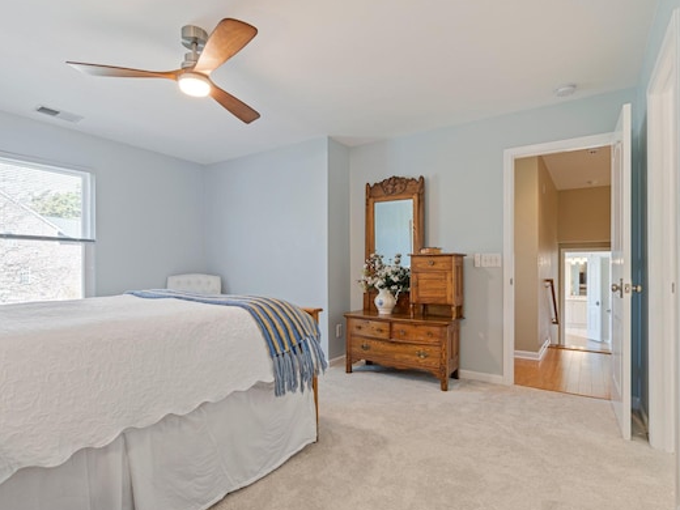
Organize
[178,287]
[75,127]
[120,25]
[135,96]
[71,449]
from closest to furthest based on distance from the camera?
[71,449]
[120,25]
[135,96]
[75,127]
[178,287]

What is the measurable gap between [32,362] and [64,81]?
8.24ft

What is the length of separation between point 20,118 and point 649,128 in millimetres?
4810

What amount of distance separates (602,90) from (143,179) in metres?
4.50

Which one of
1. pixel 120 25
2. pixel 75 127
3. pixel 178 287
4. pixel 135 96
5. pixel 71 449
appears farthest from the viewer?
pixel 178 287

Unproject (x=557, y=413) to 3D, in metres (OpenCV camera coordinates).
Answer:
(1.55, 1.14, 2.77)

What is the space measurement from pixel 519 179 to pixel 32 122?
16.9ft

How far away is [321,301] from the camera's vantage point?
13.5ft

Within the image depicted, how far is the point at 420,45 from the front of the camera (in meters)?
2.41

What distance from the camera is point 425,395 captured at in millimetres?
3131

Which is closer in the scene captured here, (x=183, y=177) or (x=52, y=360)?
(x=52, y=360)

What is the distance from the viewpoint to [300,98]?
3162mm

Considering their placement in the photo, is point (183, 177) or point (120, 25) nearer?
point (120, 25)

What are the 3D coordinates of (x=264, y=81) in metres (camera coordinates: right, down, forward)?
(-0.56, -1.28, 2.87)

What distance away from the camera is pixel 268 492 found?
1773mm

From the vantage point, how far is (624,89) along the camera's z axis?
3.05 m

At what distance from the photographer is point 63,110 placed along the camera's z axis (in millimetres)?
3288

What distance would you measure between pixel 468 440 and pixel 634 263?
1.77 metres

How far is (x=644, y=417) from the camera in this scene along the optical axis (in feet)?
8.62

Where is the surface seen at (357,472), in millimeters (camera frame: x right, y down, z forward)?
(87, 1111, 1943)

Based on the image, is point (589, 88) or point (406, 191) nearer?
point (589, 88)

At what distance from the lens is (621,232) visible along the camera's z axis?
251 centimetres

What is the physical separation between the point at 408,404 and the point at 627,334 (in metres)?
1.49
